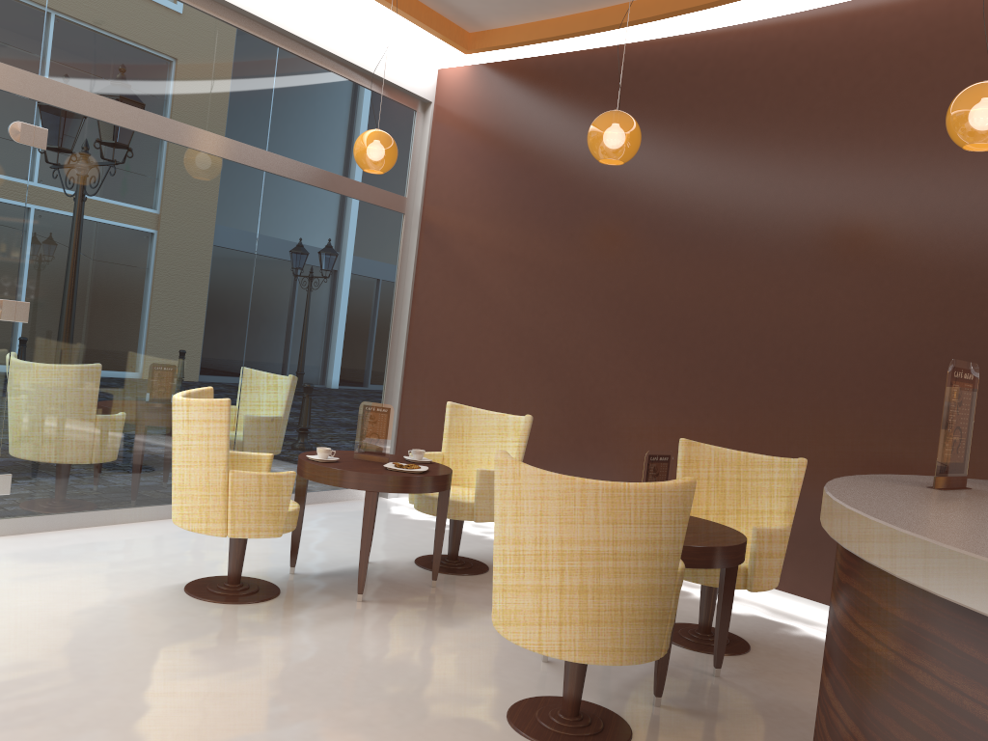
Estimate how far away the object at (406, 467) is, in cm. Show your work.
Opposite edges: (384, 464), (427, 470)
Real span ≈ 24.3 cm
Span in pixels = sqrt((427 - 384)^2 + (470 - 464)^2) = 43 px
Focal length ≈ 860 px
Depth = focal length * real span / span in pixels = 860 * 24.3 / 43 = 486.0 cm
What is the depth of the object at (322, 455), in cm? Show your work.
Opposite edges: (305, 455), (335, 455)
Real span ≈ 16.6 cm
Span in pixels = 335 - 305 = 30 px
Depth = focal length * real span / span in pixels = 860 * 16.6 / 30 = 475.9 cm
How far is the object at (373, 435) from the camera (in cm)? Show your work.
Opposite edges: (377, 402), (371, 460)
Real span ≈ 33.5 cm
Span in pixels = sqrt((377 - 371)^2 + (460 - 402)^2) = 58 px
Depth = focal length * real span / span in pixels = 860 * 33.5 / 58 = 496.7 cm
